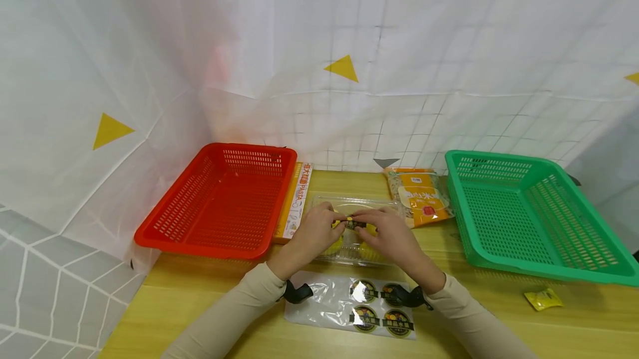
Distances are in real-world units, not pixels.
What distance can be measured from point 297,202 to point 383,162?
29.7 centimetres

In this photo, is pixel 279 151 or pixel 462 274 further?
pixel 279 151

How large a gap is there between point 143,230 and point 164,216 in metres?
0.06

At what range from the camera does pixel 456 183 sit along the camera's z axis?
1.794ft

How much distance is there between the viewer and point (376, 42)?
0.45m

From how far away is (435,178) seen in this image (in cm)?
67.5

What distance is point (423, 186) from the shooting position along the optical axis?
0.64m

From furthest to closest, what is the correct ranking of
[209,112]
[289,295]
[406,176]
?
[406,176] → [209,112] → [289,295]

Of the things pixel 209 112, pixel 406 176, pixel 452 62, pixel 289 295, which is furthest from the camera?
pixel 406 176

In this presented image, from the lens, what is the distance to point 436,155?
2.188 ft

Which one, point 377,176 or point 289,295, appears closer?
point 289,295

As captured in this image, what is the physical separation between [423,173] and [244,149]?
0.52 metres

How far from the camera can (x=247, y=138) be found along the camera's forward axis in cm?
66.0

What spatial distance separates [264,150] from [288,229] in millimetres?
265

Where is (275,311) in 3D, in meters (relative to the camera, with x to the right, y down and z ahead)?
(-0.072, 0.274, 0.450)

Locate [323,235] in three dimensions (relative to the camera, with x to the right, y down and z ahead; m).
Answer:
(0.018, 0.104, 0.406)

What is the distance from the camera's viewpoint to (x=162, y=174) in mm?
503

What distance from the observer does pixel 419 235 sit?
575mm

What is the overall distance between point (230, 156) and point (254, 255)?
14.35 inches

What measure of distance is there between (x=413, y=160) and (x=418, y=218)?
0.20 metres

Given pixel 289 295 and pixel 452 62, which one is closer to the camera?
pixel 289 295

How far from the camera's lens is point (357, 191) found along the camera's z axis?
26.35 inches

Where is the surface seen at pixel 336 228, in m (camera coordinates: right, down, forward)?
(0.044, 0.100, 0.449)
